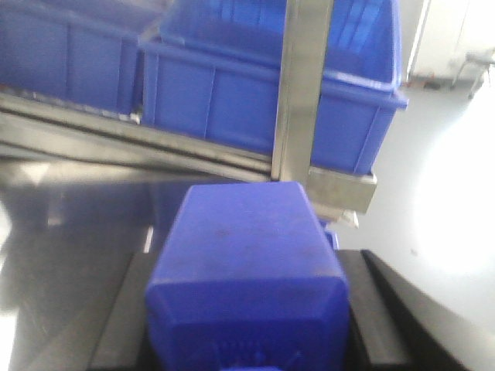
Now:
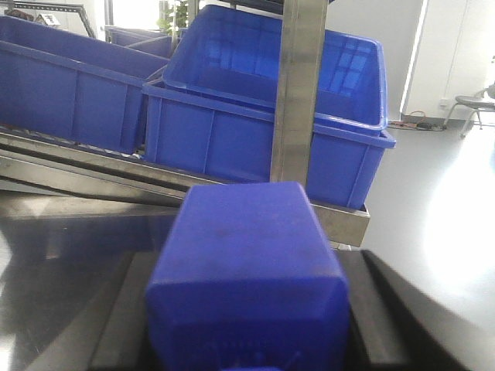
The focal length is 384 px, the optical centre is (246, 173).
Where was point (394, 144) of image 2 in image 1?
[406, 105]
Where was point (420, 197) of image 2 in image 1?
[424, 157]
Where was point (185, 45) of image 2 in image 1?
out of view
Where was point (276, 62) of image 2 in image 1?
[281, 16]
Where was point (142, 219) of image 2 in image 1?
[142, 185]
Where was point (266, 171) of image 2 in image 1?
[270, 136]
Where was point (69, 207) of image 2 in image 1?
[68, 173]
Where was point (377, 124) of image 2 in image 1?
[389, 84]
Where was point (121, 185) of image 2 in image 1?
[119, 149]
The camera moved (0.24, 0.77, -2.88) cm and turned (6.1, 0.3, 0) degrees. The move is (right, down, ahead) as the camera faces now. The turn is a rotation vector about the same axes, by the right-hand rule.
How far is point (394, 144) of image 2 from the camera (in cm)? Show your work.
Same point in image 1: (406, 105)
Lens distortion: small
With the camera's turn undone = (406, 105) rotated by (-6.1, -0.3, 0) degrees = (402, 147)
Parallax in x = 402 - 394 = 8 px, too small to triangulate
Depth by eye ≈ 66.1 cm
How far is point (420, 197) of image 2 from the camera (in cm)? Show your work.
Same point in image 1: (424, 157)
Lens distortion: small
With the camera's turn undone = (424, 157) rotated by (-6.1, -0.3, 0) degrees = (422, 198)
Parallax in x = 422 - 420 = 2 px, too small to triangulate
Depth by eye ≈ 242.1 cm
